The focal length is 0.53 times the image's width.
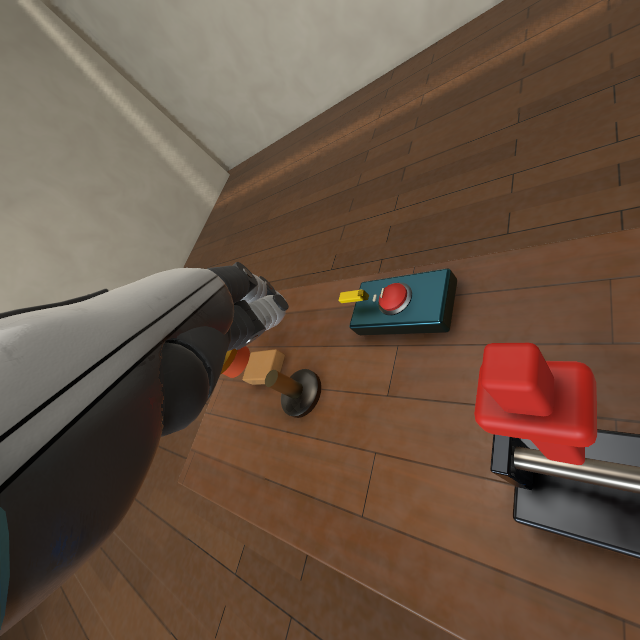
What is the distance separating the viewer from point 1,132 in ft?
11.363

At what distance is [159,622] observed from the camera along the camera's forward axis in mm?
2067

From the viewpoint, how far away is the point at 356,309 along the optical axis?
1.023 m

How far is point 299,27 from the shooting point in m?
3.435

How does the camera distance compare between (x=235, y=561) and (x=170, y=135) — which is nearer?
(x=235, y=561)

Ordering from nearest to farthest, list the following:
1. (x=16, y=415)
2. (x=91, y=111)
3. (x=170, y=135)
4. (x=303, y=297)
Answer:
(x=16, y=415) → (x=303, y=297) → (x=91, y=111) → (x=170, y=135)

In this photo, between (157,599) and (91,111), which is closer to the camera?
(157,599)

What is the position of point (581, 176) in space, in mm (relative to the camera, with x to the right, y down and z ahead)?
(1260, -691, 1694)

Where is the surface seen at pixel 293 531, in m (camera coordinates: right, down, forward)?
(-0.066, 0.530, 0.881)

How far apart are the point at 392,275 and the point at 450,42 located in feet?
10.363

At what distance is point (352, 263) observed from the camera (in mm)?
2493

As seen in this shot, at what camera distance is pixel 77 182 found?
3912 millimetres

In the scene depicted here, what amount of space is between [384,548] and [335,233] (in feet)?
7.819

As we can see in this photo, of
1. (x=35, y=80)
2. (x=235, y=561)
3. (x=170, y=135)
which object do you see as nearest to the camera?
(x=235, y=561)

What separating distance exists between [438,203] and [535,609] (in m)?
2.100

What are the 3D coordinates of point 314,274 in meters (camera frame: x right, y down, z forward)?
(-0.043, -0.353, 2.726)

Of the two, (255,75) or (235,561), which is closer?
(235,561)

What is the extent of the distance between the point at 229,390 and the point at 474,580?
0.974m

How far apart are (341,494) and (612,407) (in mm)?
577

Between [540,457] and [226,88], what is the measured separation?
197.98 inches

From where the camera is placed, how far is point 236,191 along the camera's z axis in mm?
4830

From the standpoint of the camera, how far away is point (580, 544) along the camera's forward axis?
1.799ft

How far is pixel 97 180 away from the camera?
159.81 inches
